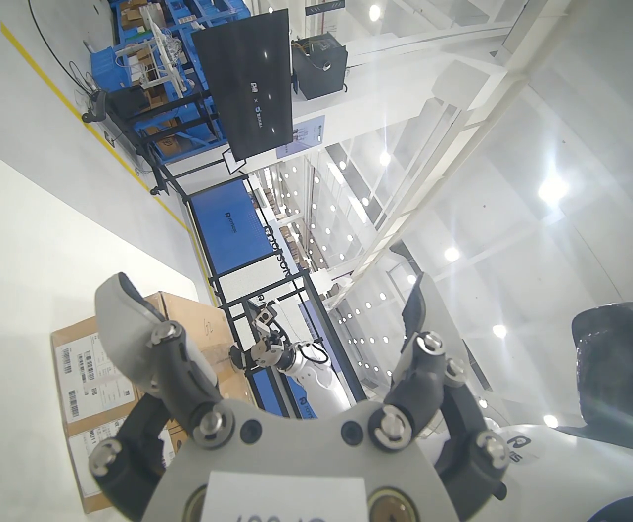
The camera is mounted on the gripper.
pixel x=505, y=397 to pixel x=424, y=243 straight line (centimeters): 347
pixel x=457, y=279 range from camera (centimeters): 495
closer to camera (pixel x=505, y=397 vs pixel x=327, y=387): pixel x=327, y=387
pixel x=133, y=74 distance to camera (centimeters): 244
